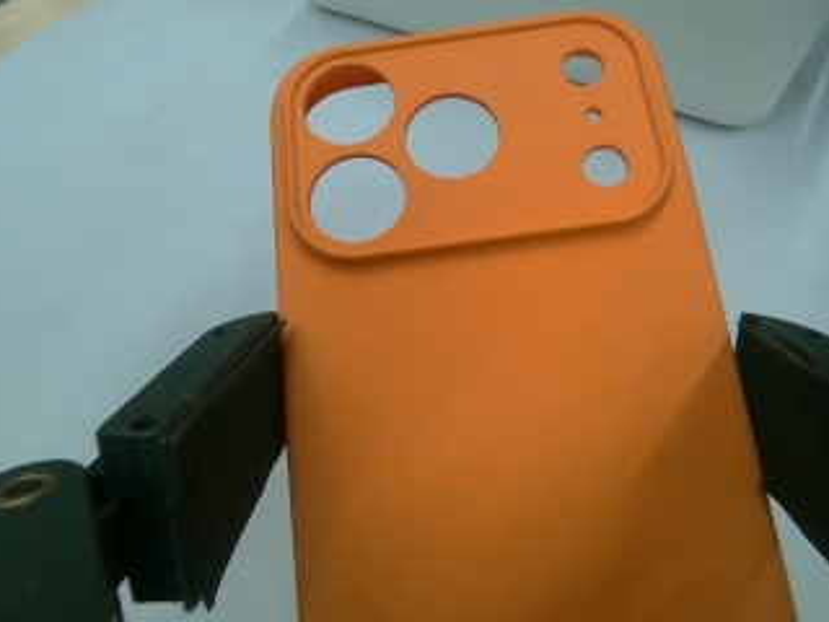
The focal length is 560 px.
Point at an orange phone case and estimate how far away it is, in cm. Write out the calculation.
Pixel: (527, 478)
Opposite edges: (286, 343), (720, 314)
Size in pixels = sqrt((720 - 286)**2 + (343 - 314)**2) = 435 px
Physical size ~ 6.7 cm
Distance = focal length * physical size / size in pixels = 560 * 6.7 / 435 = 8.6 cm
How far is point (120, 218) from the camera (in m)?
0.25
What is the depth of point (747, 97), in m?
0.24
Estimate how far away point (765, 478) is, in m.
0.08
